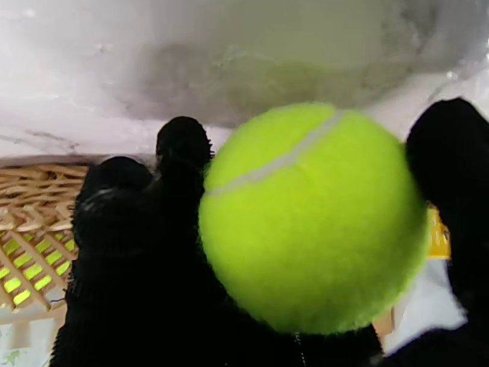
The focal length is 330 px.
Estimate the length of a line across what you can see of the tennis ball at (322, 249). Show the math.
Actual span: about 6.1 cm
Edge pixels: (270, 110), (352, 329)
Span in pixels = sqrt((352 - 270)^2 + (329 - 110)^2) = 234 px
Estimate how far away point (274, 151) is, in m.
0.083
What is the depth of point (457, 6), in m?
0.073
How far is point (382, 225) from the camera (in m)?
0.079
